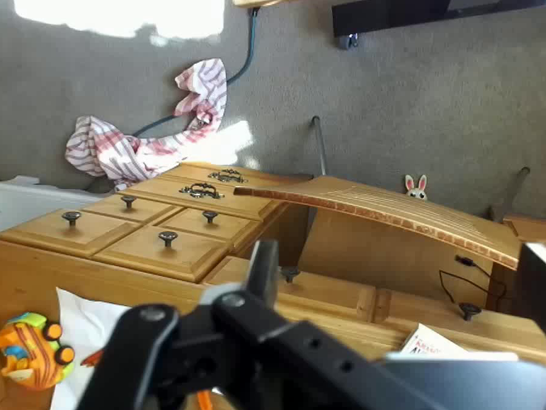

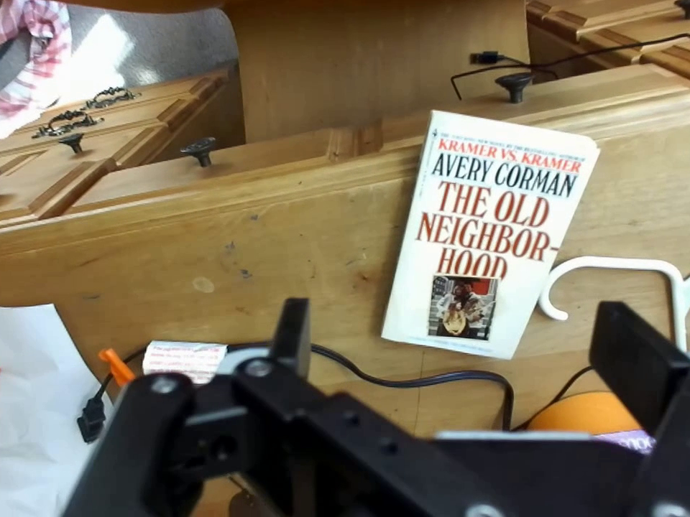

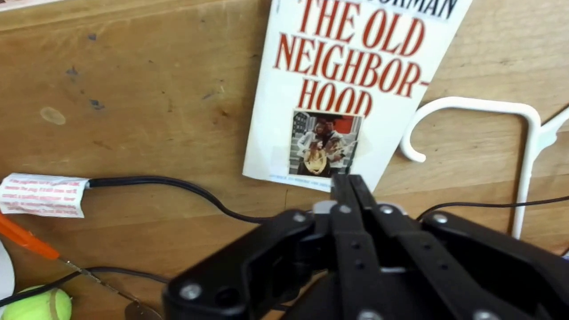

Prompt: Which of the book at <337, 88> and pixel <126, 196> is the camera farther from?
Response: pixel <126, 196>

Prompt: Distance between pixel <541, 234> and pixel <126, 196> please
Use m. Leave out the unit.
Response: 0.404

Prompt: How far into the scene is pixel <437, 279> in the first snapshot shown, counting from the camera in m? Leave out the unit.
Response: 0.872

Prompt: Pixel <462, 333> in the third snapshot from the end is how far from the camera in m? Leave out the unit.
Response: 0.580

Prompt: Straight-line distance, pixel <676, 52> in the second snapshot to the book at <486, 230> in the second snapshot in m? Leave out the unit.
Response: 0.266

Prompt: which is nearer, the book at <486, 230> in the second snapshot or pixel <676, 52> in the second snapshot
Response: book at <486, 230> in the second snapshot

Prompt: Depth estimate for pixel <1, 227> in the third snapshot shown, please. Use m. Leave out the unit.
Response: 0.275

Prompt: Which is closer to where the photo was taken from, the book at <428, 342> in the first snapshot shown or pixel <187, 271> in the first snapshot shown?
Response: book at <428, 342> in the first snapshot shown

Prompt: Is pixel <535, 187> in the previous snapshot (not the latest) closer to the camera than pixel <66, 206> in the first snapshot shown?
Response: Yes.

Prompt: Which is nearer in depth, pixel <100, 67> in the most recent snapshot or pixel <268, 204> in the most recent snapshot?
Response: pixel <100, 67> in the most recent snapshot

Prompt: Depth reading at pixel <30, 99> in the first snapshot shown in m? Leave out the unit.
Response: 1.558

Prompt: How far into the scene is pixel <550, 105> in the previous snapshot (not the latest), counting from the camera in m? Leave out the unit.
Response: 0.398

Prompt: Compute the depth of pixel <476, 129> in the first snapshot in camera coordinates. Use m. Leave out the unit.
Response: 1.133

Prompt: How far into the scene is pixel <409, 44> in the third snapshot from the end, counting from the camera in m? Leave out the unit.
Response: 1.135

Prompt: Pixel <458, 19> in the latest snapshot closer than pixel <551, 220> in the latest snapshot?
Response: Yes.

